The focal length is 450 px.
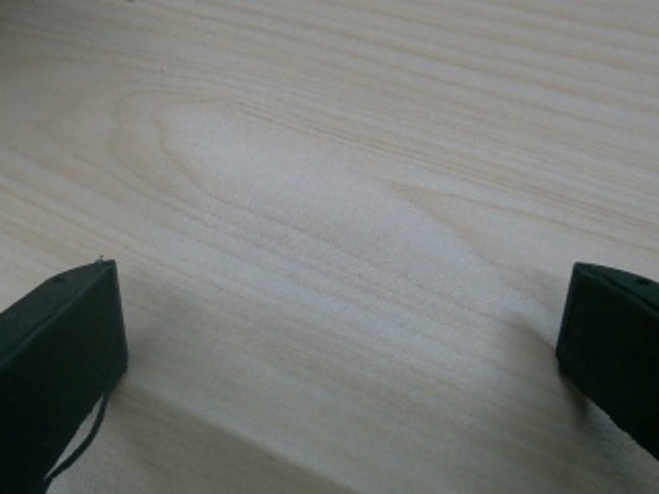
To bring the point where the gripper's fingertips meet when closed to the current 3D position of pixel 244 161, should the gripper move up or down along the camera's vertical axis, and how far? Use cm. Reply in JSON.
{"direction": "up", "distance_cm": 3.0}

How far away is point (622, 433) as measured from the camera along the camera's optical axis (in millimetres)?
95

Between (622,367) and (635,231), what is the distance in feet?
0.192

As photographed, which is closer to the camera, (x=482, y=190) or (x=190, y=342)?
(x=190, y=342)

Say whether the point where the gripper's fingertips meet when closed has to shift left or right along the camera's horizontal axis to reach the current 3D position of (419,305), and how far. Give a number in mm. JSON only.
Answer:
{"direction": "right", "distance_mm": 19}

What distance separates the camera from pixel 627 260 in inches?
4.49

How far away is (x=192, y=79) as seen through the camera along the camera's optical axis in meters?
0.135

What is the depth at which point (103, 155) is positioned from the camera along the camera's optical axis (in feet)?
0.394

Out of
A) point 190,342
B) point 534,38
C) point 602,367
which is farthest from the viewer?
point 534,38

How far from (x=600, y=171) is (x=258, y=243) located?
0.095 meters

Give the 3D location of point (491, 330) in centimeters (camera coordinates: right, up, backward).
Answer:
(3.6, -1.9, -10.4)

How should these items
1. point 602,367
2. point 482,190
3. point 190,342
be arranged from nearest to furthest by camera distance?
point 602,367
point 190,342
point 482,190

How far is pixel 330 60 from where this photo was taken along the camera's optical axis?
0.141 meters

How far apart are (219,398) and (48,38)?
0.131 meters

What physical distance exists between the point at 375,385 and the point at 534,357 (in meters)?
0.036

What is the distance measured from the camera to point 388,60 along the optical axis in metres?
0.142

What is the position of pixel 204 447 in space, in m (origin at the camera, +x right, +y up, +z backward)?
(-0.025, -0.041, -0.089)

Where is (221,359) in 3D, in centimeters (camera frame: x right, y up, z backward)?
(-2.4, -2.5, -9.7)

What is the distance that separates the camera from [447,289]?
0.108 meters

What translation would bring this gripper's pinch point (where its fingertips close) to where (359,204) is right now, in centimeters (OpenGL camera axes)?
(0.6, 1.7, -0.4)

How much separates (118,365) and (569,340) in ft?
0.272

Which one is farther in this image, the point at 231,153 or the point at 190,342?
the point at 231,153

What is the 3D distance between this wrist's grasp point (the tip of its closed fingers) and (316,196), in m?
0.021

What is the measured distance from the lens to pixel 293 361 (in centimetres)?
9.8

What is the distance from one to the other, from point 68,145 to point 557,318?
5.29 inches

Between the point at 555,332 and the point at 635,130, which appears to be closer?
the point at 555,332

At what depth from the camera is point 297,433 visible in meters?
0.091
